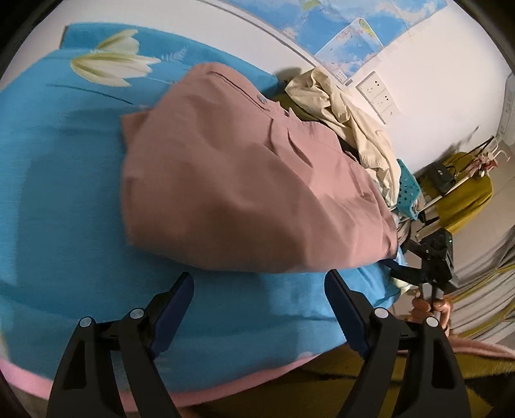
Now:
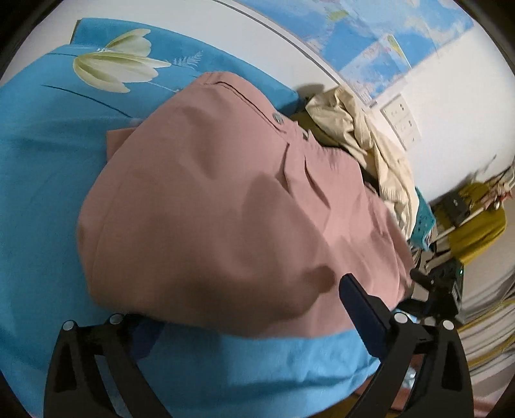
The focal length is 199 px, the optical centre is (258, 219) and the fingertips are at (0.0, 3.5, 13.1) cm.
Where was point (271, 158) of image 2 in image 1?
[258, 128]
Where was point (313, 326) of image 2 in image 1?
[309, 257]
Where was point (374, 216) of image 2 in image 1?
[355, 179]
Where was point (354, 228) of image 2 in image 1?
[337, 187]
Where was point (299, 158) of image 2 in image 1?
[282, 130]
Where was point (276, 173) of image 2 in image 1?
[263, 139]
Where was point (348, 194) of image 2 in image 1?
[329, 159]
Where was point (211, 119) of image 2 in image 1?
[208, 103]
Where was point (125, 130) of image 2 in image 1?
[138, 114]
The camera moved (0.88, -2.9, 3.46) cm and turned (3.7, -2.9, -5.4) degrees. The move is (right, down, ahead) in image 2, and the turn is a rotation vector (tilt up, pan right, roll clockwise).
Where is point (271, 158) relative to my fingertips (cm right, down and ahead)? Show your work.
Same point in image 1: (258, 128)
Lens distortion: too large to triangulate
Estimated depth ≈ 16.0 cm
Right of the camera ≈ 1.1 cm
Down from the camera ≈ -5.1 cm
From the fingertips = (right, down, depth) − fingertips = (1.1, -5.1, 16.0) − (0.0, 3.5, 13.1) = (1.1, -8.6, 2.9) cm
Between the fingers? no
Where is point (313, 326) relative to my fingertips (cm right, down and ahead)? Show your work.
Same point in image 1: (309, 257)
Lens distortion: too large to triangulate
Estimated depth ≈ 11.1 cm
Right of the camera ≈ 3.6 cm
Down from the camera ≈ 6.9 cm
From the fingertips = (right, down, depth) − fingertips = (3.6, 6.9, 11.1) − (0.0, 3.5, 13.1) = (3.6, 3.4, -2.0) cm
Between the fingers? no
